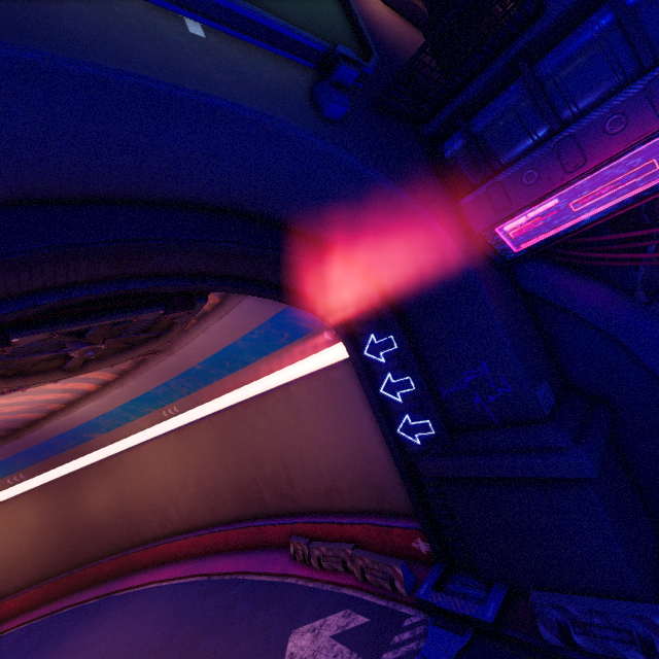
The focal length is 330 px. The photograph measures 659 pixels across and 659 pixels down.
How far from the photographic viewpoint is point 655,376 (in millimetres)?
8172

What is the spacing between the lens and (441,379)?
378 inches

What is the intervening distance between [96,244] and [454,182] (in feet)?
27.4

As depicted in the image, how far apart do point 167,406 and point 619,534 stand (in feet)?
67.4

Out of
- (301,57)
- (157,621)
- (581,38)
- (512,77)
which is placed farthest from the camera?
(157,621)

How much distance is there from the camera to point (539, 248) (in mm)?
8500

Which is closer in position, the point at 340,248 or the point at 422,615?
the point at 340,248

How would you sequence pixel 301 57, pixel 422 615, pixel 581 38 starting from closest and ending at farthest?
pixel 301 57
pixel 581 38
pixel 422 615

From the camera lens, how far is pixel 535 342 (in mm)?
9070

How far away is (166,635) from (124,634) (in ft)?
10.7

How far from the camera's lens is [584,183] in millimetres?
7051

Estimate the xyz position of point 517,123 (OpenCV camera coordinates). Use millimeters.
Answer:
(4288, -4711, 7520)

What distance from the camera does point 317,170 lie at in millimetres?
6645

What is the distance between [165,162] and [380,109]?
522cm

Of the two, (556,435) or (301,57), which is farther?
(556,435)

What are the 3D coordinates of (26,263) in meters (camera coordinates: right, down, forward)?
(-4.67, -1.02, 5.08)

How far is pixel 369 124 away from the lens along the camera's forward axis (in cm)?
726

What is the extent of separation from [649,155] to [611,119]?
1025 mm

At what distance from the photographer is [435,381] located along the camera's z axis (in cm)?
977

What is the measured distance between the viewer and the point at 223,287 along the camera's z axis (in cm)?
916

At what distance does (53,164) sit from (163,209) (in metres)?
1.90

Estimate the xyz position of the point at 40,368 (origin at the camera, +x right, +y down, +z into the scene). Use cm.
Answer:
(-920, 123, 1050)

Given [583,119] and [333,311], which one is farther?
[333,311]
